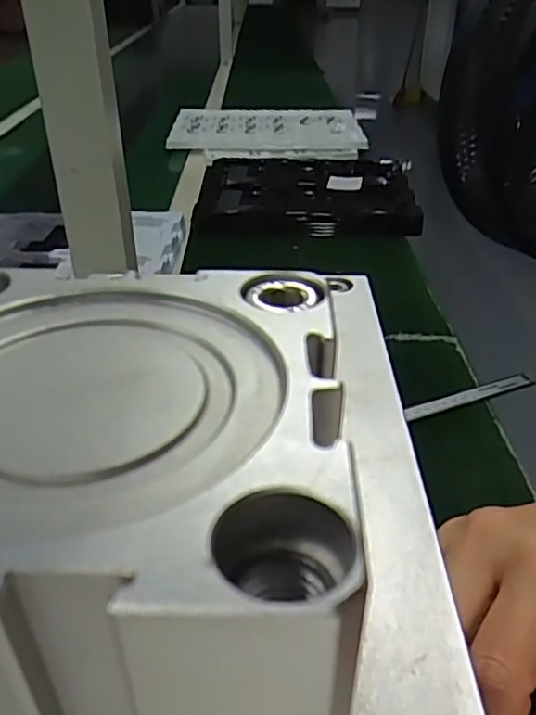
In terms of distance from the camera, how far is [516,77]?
0.569m

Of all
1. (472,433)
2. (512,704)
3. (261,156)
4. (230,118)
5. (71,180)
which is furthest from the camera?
(230,118)

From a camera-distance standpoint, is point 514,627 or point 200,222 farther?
point 200,222

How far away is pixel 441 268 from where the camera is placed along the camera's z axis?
2.535 feet

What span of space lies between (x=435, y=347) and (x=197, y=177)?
66.7 centimetres

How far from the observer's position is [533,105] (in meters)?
0.578

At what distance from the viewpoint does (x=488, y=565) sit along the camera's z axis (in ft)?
0.637

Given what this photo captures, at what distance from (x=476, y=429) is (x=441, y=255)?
1.158 feet

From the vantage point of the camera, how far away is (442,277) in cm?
75.4

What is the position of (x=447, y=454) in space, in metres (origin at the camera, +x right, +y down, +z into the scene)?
(0.140, 0.076, 0.479)

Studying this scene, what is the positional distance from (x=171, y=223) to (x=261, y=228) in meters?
0.135

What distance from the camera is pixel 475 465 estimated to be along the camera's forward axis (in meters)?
0.471

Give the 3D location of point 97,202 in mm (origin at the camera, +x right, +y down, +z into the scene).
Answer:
(-119, -108, 441)

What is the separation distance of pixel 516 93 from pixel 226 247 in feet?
1.461

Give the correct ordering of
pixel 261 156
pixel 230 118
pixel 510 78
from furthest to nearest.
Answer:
pixel 230 118, pixel 261 156, pixel 510 78

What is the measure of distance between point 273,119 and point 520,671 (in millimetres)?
1335

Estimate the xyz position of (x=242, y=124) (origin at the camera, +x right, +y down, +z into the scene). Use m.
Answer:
(-0.053, -0.483, 1.318)

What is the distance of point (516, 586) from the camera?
0.181 metres

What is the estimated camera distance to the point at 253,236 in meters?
0.889

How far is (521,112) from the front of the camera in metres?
0.582

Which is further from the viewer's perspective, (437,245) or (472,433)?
(437,245)

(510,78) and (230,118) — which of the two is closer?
(510,78)

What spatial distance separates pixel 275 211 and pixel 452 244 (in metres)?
0.247
